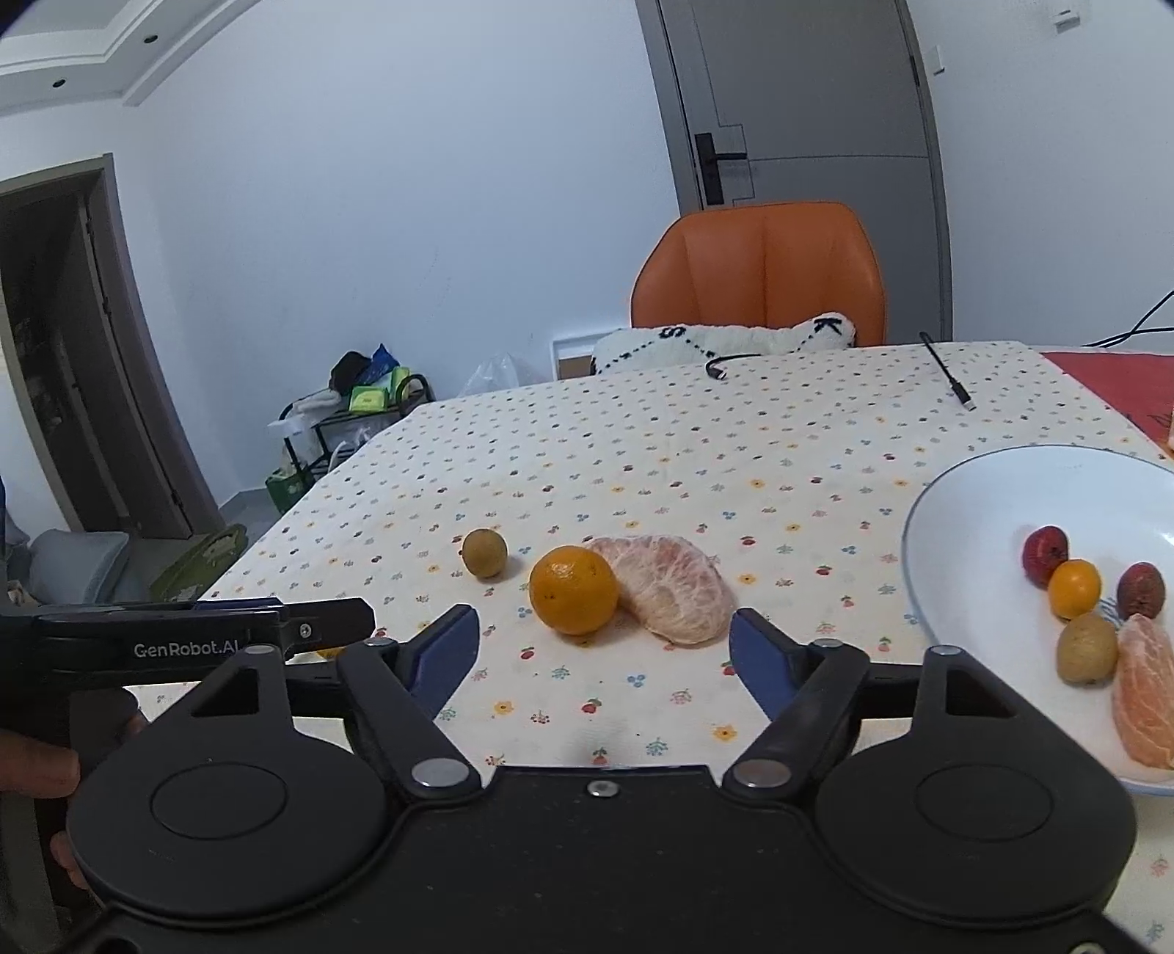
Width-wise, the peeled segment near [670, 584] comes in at 44 millimetres.
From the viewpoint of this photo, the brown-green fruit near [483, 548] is 287 millimetres away.
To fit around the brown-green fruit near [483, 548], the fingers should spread 26 millimetres.
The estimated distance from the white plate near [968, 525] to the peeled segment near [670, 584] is 143 millimetres.
